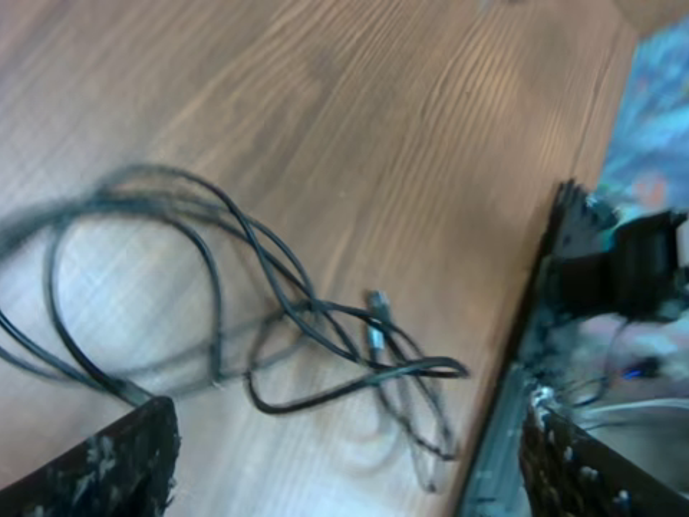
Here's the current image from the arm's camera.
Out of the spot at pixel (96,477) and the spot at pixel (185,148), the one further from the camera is the spot at pixel (185,148).
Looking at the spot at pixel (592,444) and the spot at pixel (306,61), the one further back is the spot at pixel (306,61).
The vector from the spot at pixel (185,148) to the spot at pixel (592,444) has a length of 34.8 cm.
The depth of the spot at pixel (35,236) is 30.1 cm.
